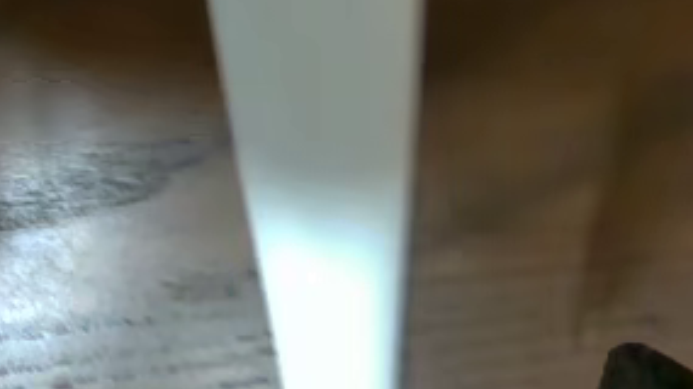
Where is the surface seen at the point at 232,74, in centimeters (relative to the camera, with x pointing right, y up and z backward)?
(-1.3, 1.4, -8.8)

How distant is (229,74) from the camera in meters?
0.088

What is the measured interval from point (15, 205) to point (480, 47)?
0.058m

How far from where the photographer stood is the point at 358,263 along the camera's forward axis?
10.2cm

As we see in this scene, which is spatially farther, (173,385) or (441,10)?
(173,385)

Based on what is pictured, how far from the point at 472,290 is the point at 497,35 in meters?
0.034

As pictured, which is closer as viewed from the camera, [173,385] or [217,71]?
[217,71]

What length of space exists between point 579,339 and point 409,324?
0.075 feet

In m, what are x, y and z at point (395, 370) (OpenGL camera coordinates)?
(0.006, -0.023, -0.112)

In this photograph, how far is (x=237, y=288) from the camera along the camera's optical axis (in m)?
0.102

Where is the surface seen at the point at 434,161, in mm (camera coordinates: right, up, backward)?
(10, 4, -97)

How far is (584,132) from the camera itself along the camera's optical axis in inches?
3.85

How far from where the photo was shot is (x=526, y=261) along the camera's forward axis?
10.6cm

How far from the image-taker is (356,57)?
0.089 metres

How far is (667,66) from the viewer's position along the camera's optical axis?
9.5 centimetres

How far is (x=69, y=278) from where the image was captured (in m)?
0.098

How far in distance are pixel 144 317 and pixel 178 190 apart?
0.063ft

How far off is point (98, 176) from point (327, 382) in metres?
0.043

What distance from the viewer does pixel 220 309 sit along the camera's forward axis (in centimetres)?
10.4
